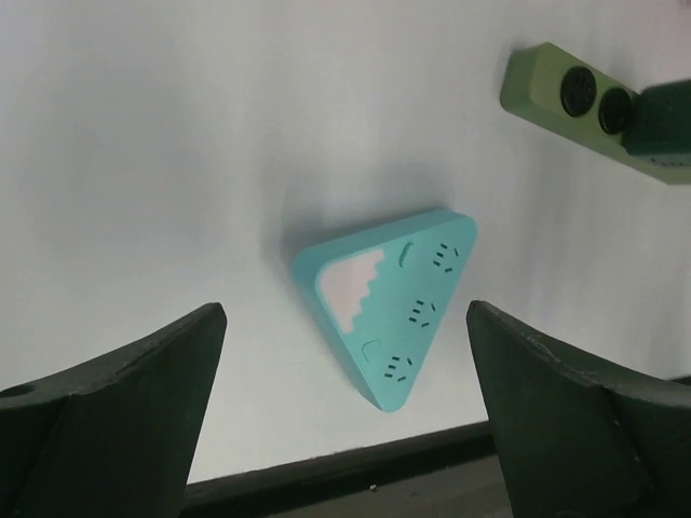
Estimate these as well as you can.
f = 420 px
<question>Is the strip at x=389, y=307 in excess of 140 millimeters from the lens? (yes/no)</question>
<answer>Yes</answer>
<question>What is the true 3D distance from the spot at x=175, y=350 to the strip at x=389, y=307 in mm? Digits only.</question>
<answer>179</answer>
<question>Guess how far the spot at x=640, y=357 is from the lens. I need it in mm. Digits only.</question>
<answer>463</answer>
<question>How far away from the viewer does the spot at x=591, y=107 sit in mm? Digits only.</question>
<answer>326</answer>
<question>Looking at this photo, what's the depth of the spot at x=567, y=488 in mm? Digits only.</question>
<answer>83</answer>
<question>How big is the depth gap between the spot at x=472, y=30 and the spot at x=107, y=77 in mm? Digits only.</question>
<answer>84</answer>
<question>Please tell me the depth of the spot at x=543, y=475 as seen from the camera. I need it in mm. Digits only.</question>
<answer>93</answer>
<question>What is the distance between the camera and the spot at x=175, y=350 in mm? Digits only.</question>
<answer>108</answer>
